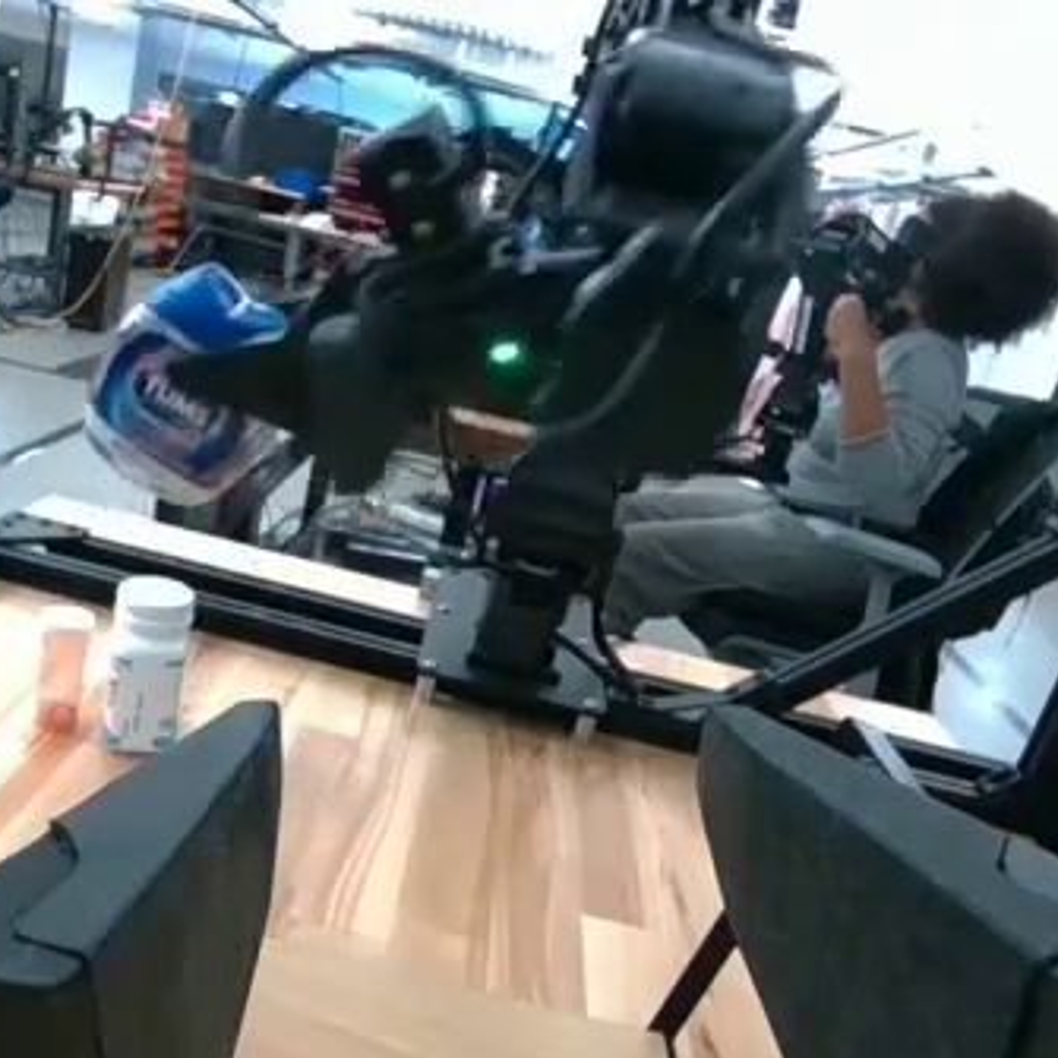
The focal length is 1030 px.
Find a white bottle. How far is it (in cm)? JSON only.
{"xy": [153, 601], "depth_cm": 51.8}
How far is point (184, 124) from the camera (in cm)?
466.7
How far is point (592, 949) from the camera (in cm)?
46.2
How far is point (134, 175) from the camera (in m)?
4.751
